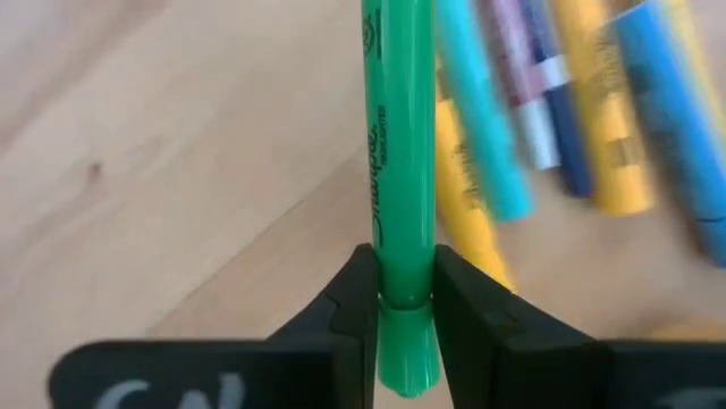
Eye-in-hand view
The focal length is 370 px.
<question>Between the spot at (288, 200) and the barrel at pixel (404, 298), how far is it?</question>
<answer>3.1in</answer>
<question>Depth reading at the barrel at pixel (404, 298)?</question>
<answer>3.9in</answer>
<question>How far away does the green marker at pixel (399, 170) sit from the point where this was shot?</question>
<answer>3.7in</answer>
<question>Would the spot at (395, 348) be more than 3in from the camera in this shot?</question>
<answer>yes</answer>
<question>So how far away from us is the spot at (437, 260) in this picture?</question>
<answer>3.6in</answer>
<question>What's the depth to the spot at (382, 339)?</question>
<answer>4.0in</answer>
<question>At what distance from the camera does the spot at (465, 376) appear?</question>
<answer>2.8in</answer>
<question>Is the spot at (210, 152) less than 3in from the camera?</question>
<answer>no</answer>
